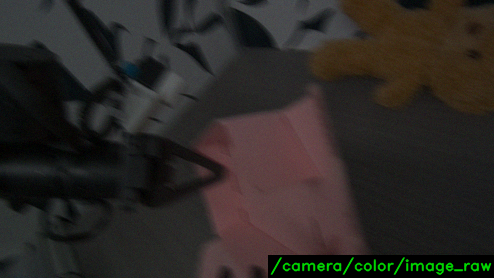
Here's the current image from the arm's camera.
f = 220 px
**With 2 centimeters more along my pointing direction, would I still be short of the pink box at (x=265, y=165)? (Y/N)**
Y

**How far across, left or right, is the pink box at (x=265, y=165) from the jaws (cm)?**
Roughly 1.3 centimeters right.

